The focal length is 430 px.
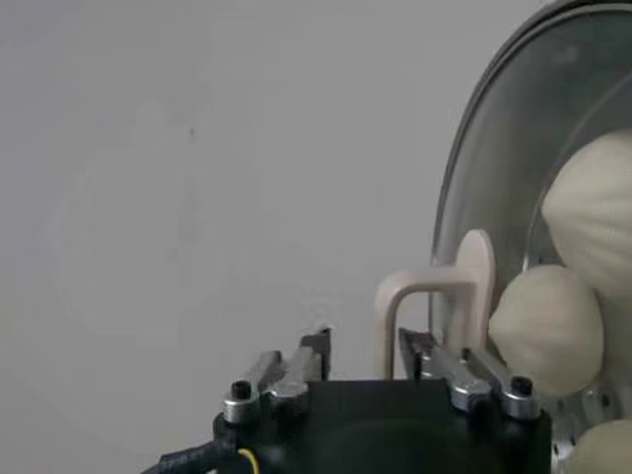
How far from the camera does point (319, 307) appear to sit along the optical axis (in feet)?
1.67

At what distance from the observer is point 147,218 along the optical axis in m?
0.51

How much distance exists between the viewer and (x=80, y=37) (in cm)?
49.4

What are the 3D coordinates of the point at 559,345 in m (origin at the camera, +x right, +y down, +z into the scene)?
(0.137, 0.061, 0.228)

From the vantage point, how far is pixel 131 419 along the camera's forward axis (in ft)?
1.74

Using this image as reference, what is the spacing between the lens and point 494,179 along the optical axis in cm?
28.2

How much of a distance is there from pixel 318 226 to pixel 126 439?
0.35m

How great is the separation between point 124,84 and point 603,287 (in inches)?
19.91

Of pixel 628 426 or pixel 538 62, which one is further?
pixel 538 62

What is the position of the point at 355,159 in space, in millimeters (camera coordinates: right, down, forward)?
(47, -90, 493)

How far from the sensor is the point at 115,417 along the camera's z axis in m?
0.53

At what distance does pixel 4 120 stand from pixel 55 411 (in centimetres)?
34.9

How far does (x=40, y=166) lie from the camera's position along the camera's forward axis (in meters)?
0.51

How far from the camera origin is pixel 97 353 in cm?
52.5

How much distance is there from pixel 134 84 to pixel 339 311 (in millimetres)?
351

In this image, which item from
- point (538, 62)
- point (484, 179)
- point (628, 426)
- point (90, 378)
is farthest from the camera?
point (90, 378)

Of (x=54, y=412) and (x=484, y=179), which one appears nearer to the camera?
(x=484, y=179)
